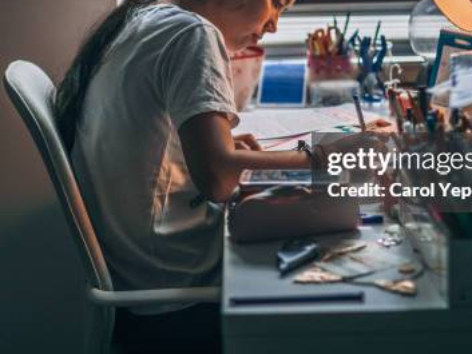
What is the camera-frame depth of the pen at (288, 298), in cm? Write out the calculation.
Opposite edges: (229, 300), (364, 296)
Real size across the line of sight ≈ 15.2 cm
Apparent size = √((364 − 229)² + (300 − 296)²) = 135 px
Focal length ≈ 1000 px
Depth = focal length × real size ÷ apparent size = 1000 × 15.2 ÷ 135 = 112.6 cm
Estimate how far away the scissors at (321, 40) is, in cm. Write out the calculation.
Opposite edges: (320, 28), (320, 55)
Real size across the line of sight ≈ 6.1 cm
Apparent size = 55 − 28 = 27 px
Depth = focal length × real size ÷ apparent size = 1000 × 6.1 ÷ 27 = 225.9 cm
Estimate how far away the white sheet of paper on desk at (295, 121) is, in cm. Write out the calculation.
Opposite edges: (236, 127), (357, 120)
Real size across the line of sight ≈ 24.8 cm
Apparent size = √((357 − 236)² + (127 − 120)²) = 121 px
Depth = focal length × real size ÷ apparent size = 1000 × 24.8 ÷ 121 = 205.0 cm
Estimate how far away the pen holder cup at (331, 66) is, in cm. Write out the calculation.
Opposite edges: (307, 69), (355, 67)
Real size across the line of sight ≈ 10.7 cm
Apparent size = √((355 − 307)² + (69 − 67)²) = 48 px
Depth = focal length × real size ÷ apparent size = 1000 × 10.7 ÷ 48 = 222.9 cm
